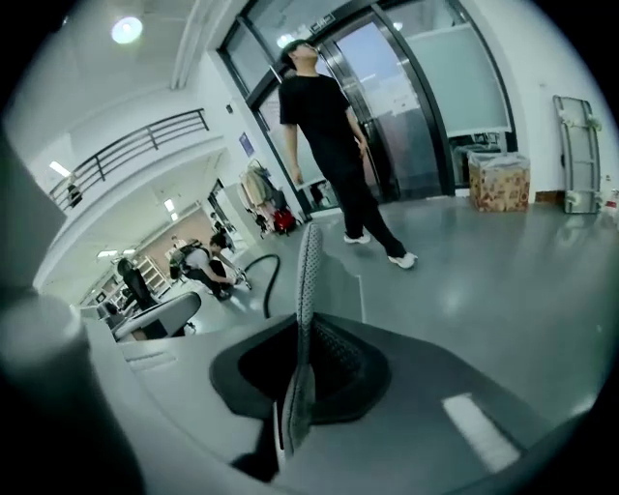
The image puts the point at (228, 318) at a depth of 1.39 m.
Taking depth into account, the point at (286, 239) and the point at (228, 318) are 1.63 m apart.
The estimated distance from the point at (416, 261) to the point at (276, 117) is 2.96 m.
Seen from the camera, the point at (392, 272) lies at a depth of 1.00 m.
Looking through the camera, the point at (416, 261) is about 0.96 m away.
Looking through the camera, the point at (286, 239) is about 2.66 m away.
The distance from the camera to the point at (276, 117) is 2.08 m.
